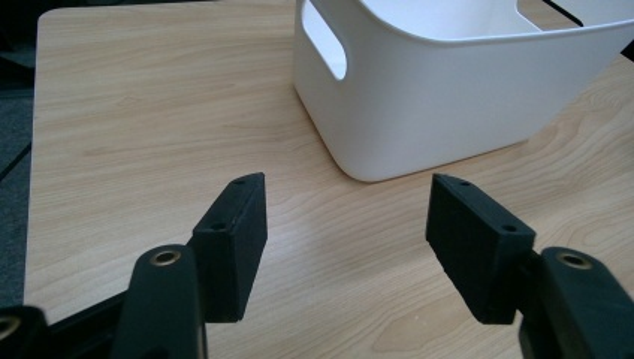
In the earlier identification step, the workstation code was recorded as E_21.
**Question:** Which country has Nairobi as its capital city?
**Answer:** Nairobi is the capital city of Kenya.

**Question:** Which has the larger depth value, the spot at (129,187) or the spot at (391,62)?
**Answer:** The spot at (129,187)

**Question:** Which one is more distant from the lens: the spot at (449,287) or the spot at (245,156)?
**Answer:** The spot at (245,156)

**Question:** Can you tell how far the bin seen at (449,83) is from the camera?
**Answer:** 201mm

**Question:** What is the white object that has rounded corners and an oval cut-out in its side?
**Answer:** A plastic storage bin

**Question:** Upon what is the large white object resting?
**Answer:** It is resting on a surface with a light wood-grain finish.

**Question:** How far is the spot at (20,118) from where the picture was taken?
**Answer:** 1012mm

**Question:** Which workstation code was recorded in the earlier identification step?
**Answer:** The recorded workstation code was E_21.

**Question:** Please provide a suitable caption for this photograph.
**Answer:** A white plastic bin stands on a light wood-grain surface beyond two black gripper fingers.

